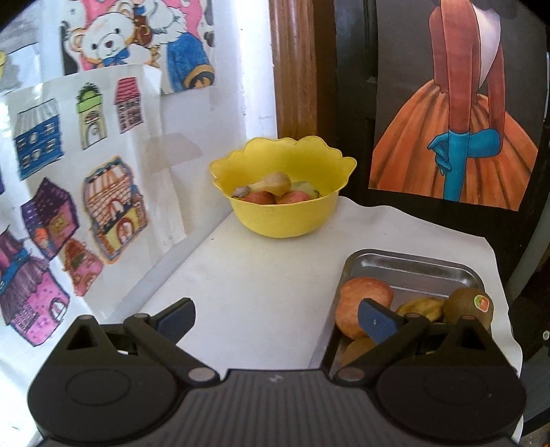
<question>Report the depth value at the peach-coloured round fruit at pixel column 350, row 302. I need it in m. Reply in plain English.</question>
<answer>The picture puts the peach-coloured round fruit at pixel column 350, row 302 at a depth of 0.235 metres.</answer>
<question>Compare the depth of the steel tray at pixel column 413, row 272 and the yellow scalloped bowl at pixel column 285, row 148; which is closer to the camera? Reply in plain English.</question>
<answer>Between the yellow scalloped bowl at pixel column 285, row 148 and the steel tray at pixel column 413, row 272, the nearer to the camera turns out to be the steel tray.</answer>
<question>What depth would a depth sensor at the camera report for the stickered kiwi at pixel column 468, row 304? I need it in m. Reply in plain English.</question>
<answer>The estimated depth of the stickered kiwi at pixel column 468, row 304 from the camera is 0.208 metres.</answer>
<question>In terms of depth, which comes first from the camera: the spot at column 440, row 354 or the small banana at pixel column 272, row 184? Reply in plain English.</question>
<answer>Of the spot at column 440, row 354 and the small banana at pixel column 272, row 184, the camera is closer to the spot at column 440, row 354.</answer>
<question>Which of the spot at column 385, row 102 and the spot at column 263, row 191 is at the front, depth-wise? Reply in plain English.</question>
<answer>Of the spot at column 385, row 102 and the spot at column 263, row 191, the one in front from the camera's view is the spot at column 263, row 191.</answer>
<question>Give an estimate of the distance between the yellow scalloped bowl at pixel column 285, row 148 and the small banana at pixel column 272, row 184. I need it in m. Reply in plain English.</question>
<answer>The distance from the yellow scalloped bowl at pixel column 285, row 148 to the small banana at pixel column 272, row 184 is 0.162 metres.</answer>
